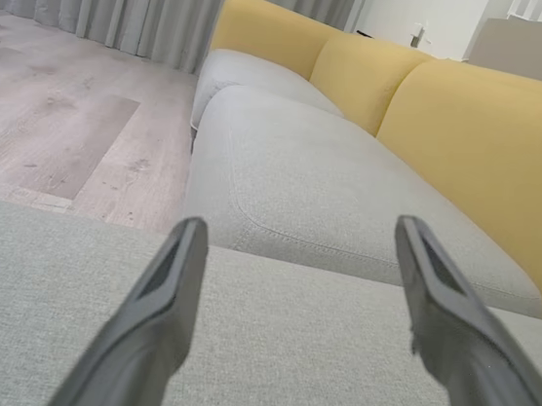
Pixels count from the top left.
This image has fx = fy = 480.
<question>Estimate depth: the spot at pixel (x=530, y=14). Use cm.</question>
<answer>172.7 cm.</answer>
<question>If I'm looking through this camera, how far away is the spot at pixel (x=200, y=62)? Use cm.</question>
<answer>356.7 cm.</answer>
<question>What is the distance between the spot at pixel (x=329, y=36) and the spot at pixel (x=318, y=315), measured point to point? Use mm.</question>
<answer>2598 mm.</answer>
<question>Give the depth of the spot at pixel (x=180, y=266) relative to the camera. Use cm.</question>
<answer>8.9 cm.</answer>
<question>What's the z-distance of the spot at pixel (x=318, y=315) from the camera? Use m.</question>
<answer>0.373 m.</answer>
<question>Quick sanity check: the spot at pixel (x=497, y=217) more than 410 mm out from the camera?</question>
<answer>Yep.</answer>
